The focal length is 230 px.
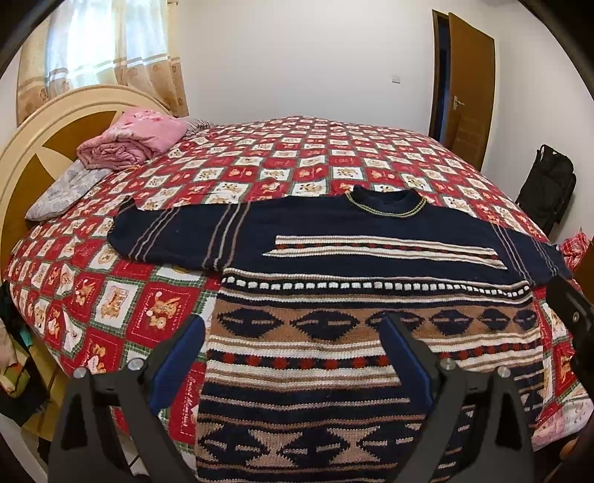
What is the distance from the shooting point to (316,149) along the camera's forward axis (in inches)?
28.57

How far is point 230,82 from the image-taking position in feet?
5.506

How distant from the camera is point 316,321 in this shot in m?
0.224

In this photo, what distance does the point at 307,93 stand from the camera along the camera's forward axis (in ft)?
5.817

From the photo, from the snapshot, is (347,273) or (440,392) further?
(347,273)

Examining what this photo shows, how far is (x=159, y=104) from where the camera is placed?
125.6 cm

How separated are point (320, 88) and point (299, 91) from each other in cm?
21.1

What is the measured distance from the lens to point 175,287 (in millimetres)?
279

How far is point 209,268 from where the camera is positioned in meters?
0.290

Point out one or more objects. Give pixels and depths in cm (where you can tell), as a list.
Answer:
- navy knit sweater (371, 297): 24.1 cm
- folded pink blanket (137, 138): 75.7 cm
- grey pillow (63, 193)
- headboard (33, 149)

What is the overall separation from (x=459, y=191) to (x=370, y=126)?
3.196ft

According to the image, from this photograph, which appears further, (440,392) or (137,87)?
(137,87)

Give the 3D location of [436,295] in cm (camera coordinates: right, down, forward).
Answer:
(18.0, 5.2, 23.6)

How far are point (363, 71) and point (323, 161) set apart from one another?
1881 mm

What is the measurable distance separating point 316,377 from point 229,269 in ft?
0.537

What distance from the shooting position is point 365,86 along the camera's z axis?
1.683 metres

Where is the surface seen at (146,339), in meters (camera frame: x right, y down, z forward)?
(-0.174, 0.104, 0.222)
